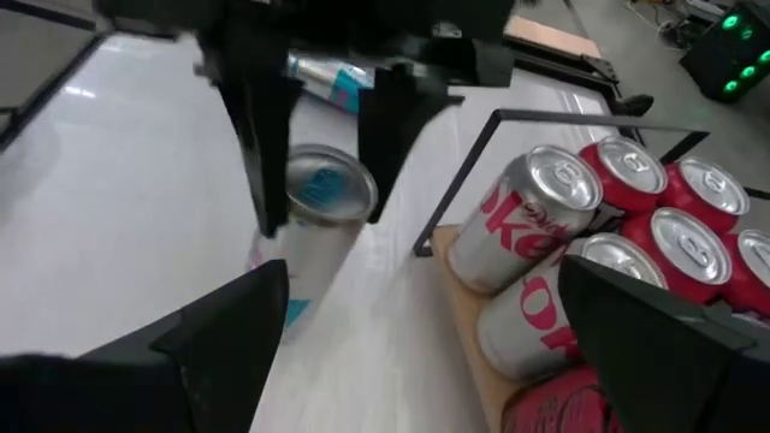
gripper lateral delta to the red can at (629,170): Right 16.4 centimetres.
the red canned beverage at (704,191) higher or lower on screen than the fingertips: Higher.
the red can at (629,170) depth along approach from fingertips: 17.2 centimetres.
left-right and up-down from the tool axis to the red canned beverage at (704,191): Right 22.4 centimetres / down 2.6 centimetres.
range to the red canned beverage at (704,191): 28.1 centimetres.
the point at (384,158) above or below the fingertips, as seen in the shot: Above.
